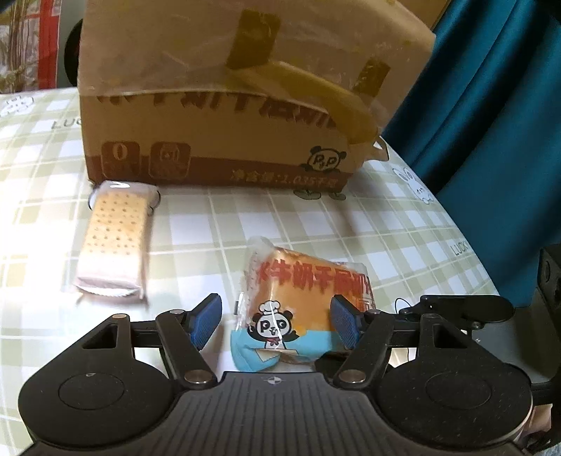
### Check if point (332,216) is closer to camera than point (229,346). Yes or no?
No

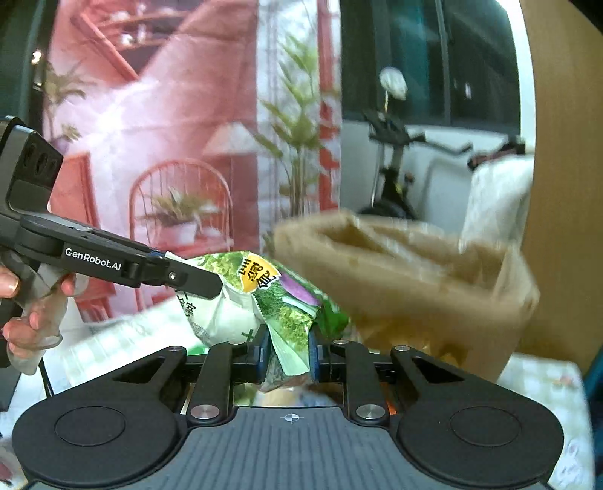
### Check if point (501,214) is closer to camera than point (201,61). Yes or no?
Yes

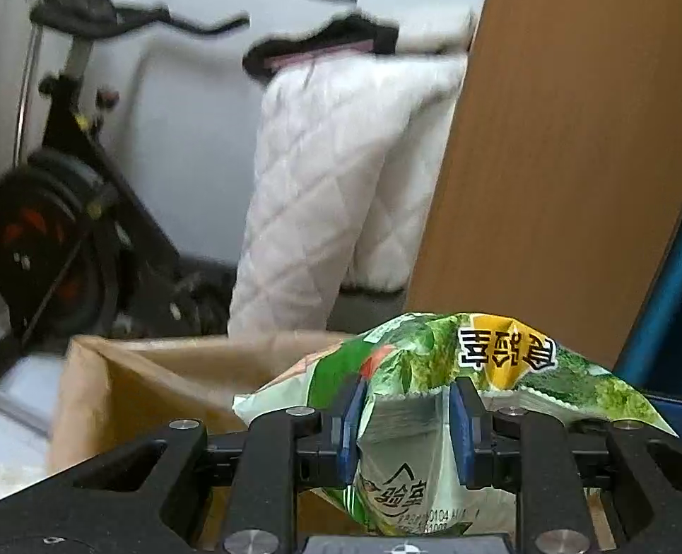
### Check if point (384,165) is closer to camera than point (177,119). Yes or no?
Yes

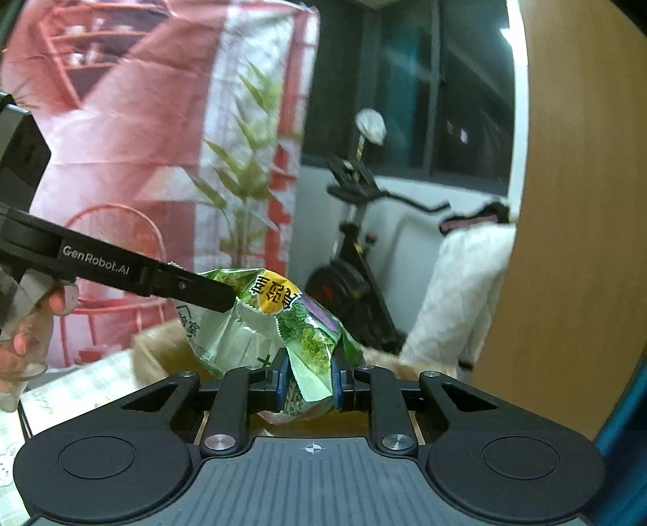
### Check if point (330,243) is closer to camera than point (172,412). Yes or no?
No

